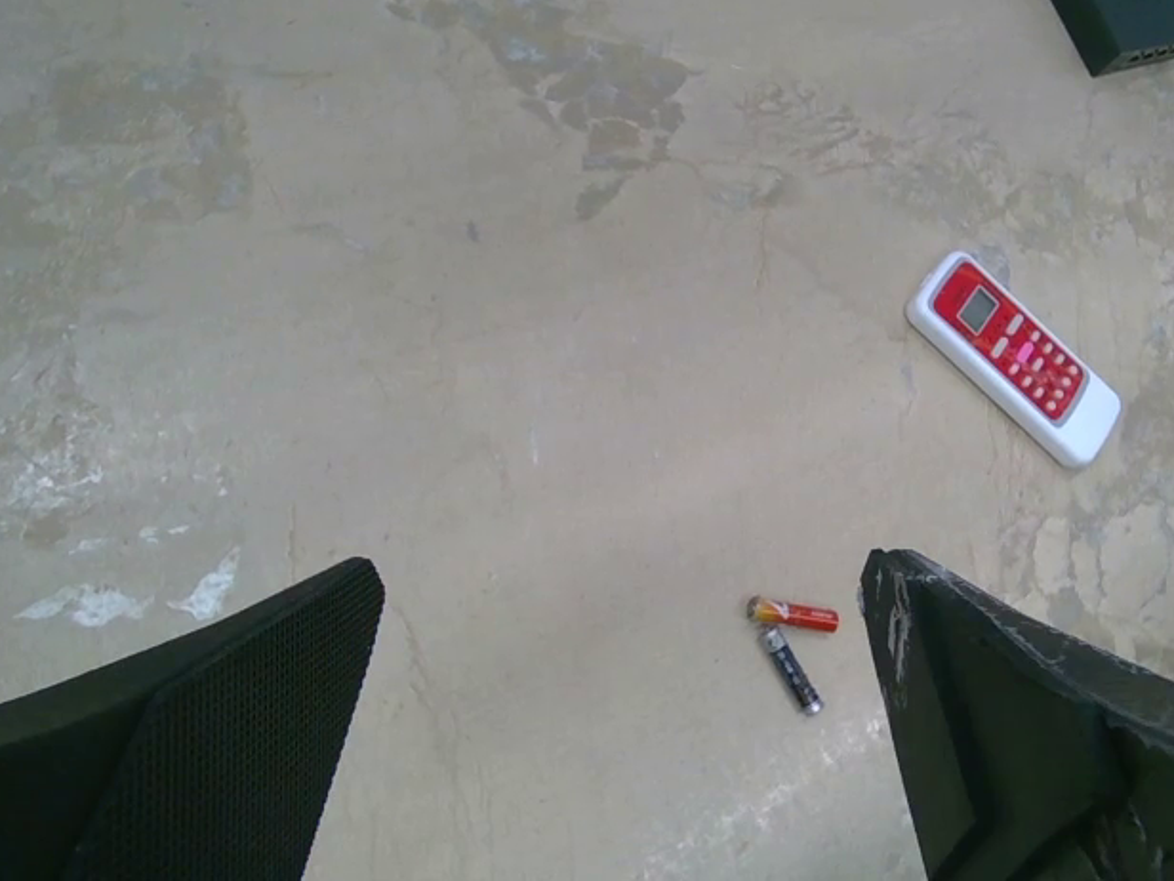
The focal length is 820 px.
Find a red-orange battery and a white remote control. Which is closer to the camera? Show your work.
Red-orange battery: at (767, 613), depth ≈ 37.3 cm
White remote control: at (1003, 348), depth ≈ 44.3 cm
Comparison: 37.3 < 44.3
Answer: red-orange battery
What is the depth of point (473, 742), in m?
0.331
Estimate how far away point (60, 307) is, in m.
0.326
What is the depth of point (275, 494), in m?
0.332
